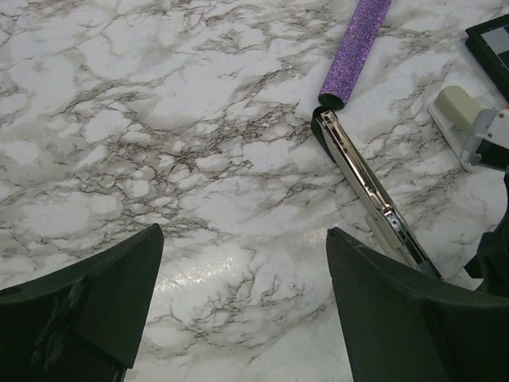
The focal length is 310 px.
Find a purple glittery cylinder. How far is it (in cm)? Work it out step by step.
Position in the image: (370, 13)
Opposite edges: (340, 45), (366, 57)
Span in the image = sqrt((366 - 340)^2 + (57 - 45)^2) = 29 px
Real span ≈ 3.7 cm
Depth = focal length * real span / span in the image = 310 * 3.7 / 29 = 39.6 cm
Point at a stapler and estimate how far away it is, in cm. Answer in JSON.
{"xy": [474, 130], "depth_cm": 20.0}
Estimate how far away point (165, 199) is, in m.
0.364
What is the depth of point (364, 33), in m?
0.396
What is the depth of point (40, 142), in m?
0.381
